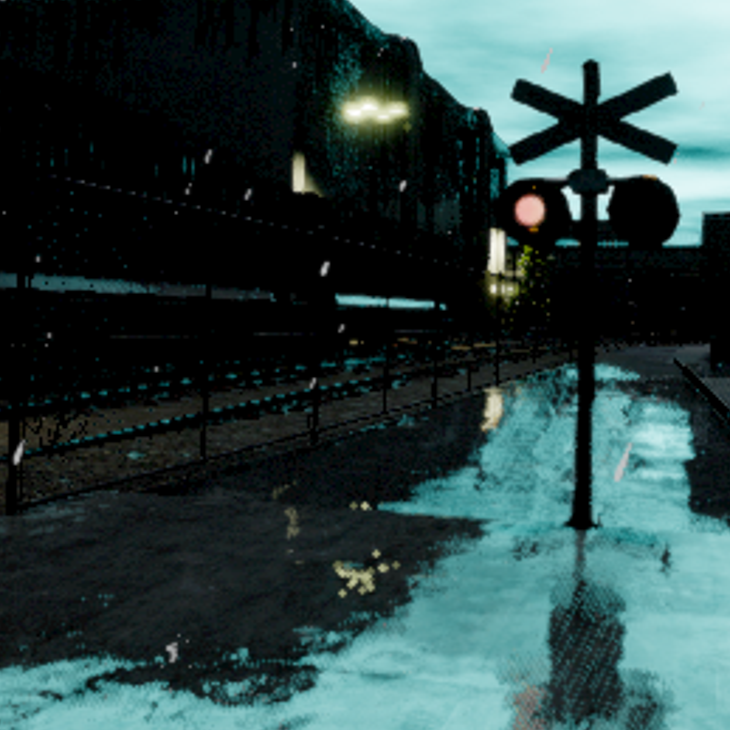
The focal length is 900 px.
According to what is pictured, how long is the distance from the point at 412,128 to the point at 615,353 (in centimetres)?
1877

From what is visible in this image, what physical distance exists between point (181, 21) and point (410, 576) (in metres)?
39.8

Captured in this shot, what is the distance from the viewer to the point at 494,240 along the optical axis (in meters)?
74.4

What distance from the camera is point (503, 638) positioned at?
11.8 ft

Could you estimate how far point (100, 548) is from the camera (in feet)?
16.8

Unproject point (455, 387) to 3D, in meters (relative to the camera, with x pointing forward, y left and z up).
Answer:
(16.33, -1.72, -0.36)

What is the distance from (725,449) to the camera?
38.3 feet

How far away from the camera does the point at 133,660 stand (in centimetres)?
351

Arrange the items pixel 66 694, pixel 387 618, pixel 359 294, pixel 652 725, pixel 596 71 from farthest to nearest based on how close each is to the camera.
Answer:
1. pixel 359 294
2. pixel 596 71
3. pixel 387 618
4. pixel 66 694
5. pixel 652 725

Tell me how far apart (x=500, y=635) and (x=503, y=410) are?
400 inches

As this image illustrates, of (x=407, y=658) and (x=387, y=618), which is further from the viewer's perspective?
(x=387, y=618)

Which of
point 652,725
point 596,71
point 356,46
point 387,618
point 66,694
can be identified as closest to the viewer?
point 652,725

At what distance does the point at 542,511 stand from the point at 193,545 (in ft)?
10.4

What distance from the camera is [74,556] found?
495 centimetres

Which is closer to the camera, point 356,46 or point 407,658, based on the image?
point 407,658

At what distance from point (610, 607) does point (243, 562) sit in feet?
6.10

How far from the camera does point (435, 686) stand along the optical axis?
10.4 feet

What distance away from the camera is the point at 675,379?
25.7 meters

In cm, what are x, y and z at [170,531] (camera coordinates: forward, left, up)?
(547, 104, -91)

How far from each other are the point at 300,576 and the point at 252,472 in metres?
3.81

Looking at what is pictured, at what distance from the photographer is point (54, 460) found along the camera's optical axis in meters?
7.35

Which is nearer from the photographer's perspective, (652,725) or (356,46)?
(652,725)

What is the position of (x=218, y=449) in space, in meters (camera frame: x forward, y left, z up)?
(8.57, 1.24, -0.72)
